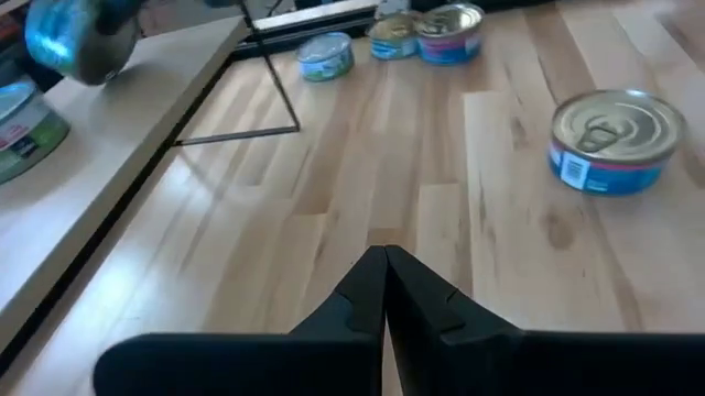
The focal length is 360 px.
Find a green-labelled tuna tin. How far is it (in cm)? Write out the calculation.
Location: (324, 54)
Edge pixels: (300, 63), (351, 50)
Span in pixels = √((351 - 300)² + (63 - 50)²) = 53 px
Actual span ≈ 7.7 cm
Distance = focal length × actual span / span in pixels = 360 × 7.7 / 53 = 52.3 cm
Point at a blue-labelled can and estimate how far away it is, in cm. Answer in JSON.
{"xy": [392, 34], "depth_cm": 49.9}
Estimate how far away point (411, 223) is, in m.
0.31
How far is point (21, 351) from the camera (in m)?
0.33
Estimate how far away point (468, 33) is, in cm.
43.7
